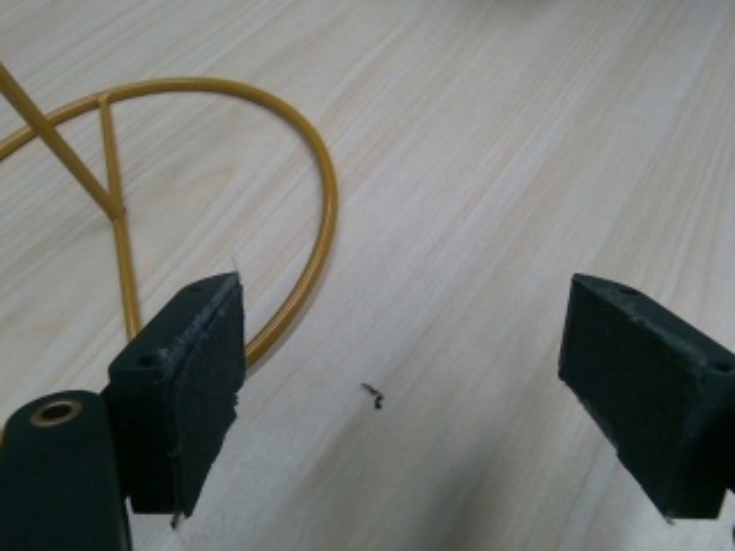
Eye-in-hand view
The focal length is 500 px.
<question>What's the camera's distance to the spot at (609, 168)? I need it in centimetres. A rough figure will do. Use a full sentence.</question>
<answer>The camera is separated from the spot at (609, 168) by 17 cm.</answer>
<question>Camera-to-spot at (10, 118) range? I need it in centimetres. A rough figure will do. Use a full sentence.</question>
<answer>The z-distance from the camera to the spot at (10, 118) is 22 cm.</answer>
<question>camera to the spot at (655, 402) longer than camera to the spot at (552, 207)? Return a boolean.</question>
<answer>false</answer>
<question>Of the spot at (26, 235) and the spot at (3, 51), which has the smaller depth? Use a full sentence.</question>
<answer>Between the spot at (26, 235) and the spot at (3, 51), the one more in the foreground is the spot at (26, 235).</answer>
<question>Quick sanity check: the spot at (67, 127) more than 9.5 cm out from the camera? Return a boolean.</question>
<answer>true</answer>
